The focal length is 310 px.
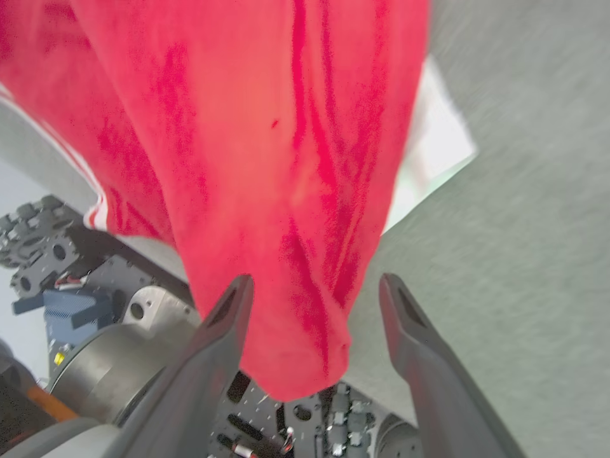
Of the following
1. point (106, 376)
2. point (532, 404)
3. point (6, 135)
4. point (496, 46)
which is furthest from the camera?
point (106, 376)

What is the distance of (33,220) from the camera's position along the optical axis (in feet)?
1.363

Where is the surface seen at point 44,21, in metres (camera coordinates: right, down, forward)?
(-0.130, -0.103, 0.151)

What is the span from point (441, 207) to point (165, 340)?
0.326 m

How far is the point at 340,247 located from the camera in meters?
0.128

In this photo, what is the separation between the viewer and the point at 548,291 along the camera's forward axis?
0.124 m

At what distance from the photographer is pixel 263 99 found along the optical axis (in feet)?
0.394

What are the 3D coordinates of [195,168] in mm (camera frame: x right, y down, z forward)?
(-48, -26, 137)

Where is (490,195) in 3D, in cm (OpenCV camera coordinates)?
(7.1, -1.3, 12.1)

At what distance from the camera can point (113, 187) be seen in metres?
0.162

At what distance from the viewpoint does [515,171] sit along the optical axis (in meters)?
0.116

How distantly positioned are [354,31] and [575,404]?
17.6 centimetres

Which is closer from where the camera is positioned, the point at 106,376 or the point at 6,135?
the point at 6,135

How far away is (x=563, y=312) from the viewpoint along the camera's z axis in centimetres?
12.4

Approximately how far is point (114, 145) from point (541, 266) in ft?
0.645

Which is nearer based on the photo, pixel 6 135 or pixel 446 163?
pixel 446 163

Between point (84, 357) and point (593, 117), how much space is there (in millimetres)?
393

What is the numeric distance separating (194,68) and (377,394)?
0.179m

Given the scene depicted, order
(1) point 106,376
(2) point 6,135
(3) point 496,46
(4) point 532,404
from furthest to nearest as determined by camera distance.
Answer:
1. (1) point 106,376
2. (2) point 6,135
3. (4) point 532,404
4. (3) point 496,46

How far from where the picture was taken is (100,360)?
0.293 m

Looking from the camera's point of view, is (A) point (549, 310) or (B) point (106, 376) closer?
(A) point (549, 310)

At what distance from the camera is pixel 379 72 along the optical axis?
0.109 meters

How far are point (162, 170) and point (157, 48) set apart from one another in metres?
0.050
